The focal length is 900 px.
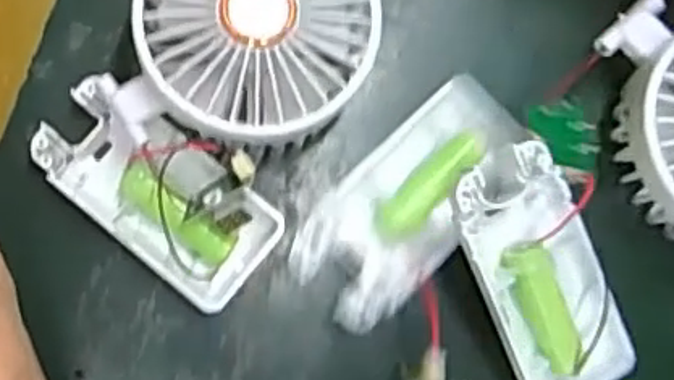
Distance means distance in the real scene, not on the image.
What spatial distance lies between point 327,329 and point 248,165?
0.238 ft

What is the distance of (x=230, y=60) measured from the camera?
310mm

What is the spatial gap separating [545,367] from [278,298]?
3.87 inches

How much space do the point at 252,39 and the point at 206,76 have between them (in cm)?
2.1

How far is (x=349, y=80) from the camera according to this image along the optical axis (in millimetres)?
317

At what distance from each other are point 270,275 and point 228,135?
6.3cm

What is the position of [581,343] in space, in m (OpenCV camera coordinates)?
(0.085, 0.055, 0.339)

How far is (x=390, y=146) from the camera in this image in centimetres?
34.8

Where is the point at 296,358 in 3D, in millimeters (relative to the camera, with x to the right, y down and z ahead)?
(-16, 63, 340)

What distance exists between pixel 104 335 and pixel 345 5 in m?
0.149

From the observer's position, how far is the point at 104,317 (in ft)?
1.083

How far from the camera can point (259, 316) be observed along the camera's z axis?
342 millimetres

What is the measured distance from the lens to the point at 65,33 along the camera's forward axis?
348 mm

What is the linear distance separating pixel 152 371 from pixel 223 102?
0.341 ft

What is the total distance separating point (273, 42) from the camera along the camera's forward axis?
312 mm

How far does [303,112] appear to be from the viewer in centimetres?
31.2

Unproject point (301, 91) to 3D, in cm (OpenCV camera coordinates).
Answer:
(-1.3, -3.4, 31.4)

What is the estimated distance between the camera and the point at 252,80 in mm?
312
